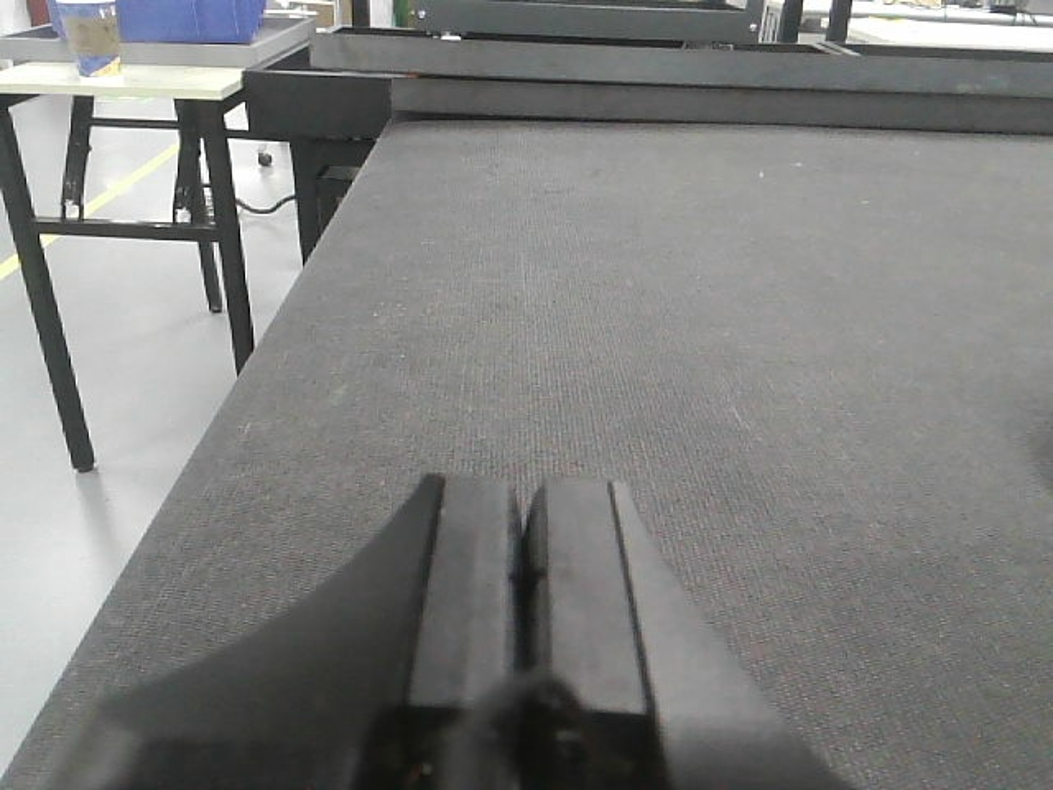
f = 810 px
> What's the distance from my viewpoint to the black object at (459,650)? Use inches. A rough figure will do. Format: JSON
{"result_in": 3}
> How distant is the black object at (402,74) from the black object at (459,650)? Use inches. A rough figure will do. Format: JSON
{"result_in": 41}
